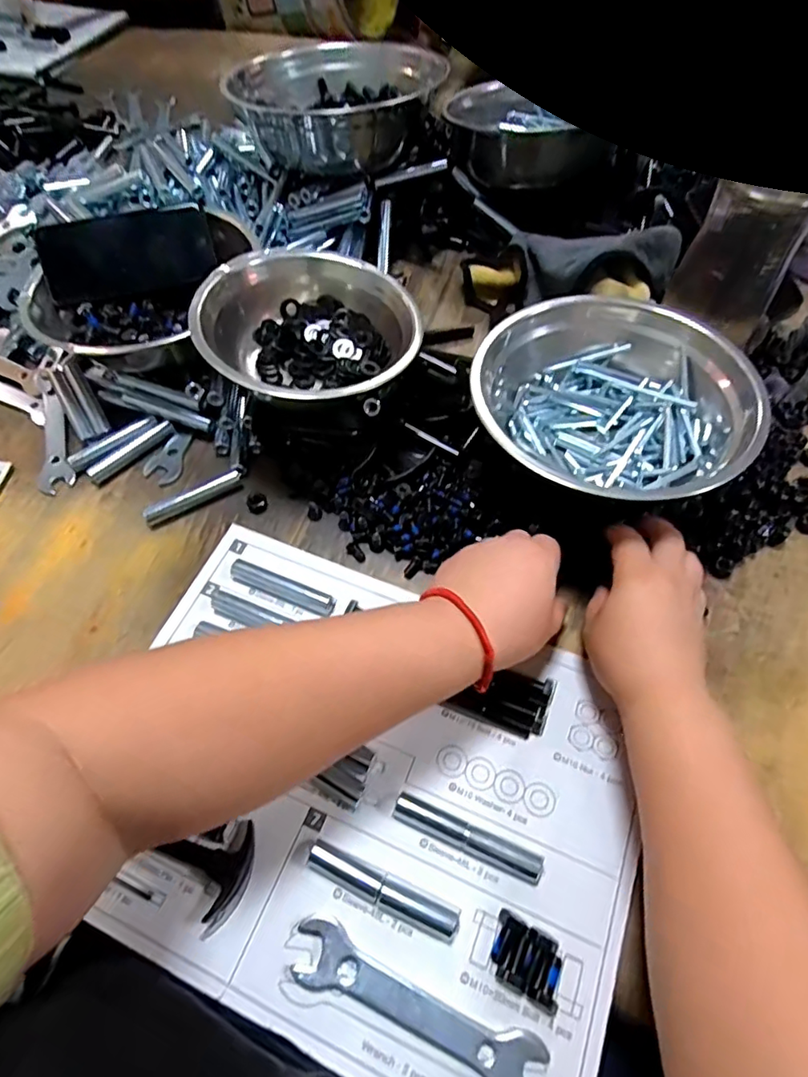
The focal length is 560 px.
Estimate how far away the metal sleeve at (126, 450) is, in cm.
52.7
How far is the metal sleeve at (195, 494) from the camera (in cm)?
49.9
